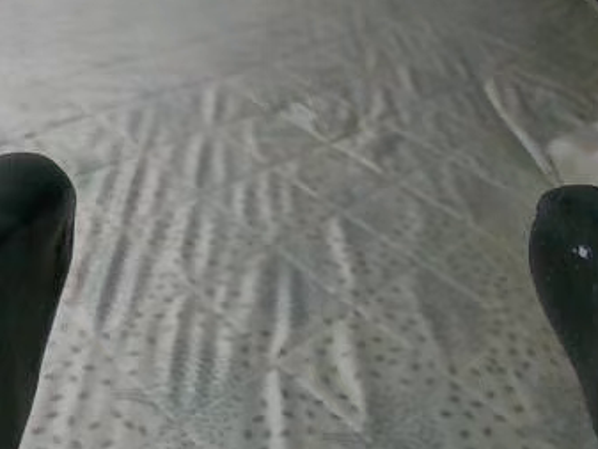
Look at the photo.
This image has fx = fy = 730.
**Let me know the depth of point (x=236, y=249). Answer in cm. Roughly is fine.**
67 cm, roughly.

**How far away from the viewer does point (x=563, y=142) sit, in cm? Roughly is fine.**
Around 84 cm.

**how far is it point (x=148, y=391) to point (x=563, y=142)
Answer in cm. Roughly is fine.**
About 55 cm, straight-line.

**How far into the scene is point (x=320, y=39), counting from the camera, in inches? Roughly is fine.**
41 in or so.

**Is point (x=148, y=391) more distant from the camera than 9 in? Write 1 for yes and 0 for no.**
1

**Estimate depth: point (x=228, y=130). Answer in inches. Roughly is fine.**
Estimated at 32 in.

